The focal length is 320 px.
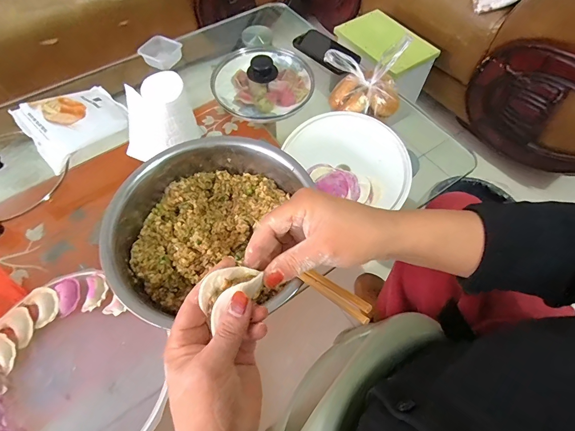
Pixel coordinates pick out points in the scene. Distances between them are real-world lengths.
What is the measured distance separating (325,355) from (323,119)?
43.9cm

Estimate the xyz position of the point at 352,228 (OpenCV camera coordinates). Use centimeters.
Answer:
(5.3, 1.0, 26.3)

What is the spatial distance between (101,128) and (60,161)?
91mm

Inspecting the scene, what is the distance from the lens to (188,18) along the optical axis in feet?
3.761

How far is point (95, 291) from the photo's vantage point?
1.542 feet

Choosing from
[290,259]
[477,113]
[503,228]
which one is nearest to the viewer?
[290,259]

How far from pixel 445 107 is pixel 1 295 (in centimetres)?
131.6

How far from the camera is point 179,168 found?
0.530m

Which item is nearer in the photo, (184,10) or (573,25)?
(573,25)

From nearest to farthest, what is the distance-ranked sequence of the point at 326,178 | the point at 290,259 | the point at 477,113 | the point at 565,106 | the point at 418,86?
the point at 290,259 < the point at 326,178 < the point at 565,106 < the point at 477,113 < the point at 418,86

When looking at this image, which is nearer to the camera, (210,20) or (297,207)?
(297,207)

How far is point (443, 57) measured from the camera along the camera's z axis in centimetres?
105.6

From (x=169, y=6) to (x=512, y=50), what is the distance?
41.63 inches

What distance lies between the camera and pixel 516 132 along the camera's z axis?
0.994 meters

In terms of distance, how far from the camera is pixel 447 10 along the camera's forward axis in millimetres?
985

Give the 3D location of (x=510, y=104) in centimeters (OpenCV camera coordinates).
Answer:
(66.4, -32.9, 96.6)

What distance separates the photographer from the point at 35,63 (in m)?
1.024

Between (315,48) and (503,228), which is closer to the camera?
(503,228)

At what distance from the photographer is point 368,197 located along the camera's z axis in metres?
0.544

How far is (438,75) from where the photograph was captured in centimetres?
111.6

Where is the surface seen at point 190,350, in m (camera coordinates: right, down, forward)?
(-0.073, 0.101, 0.244)

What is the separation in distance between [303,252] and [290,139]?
1.172 ft

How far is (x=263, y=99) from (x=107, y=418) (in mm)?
560
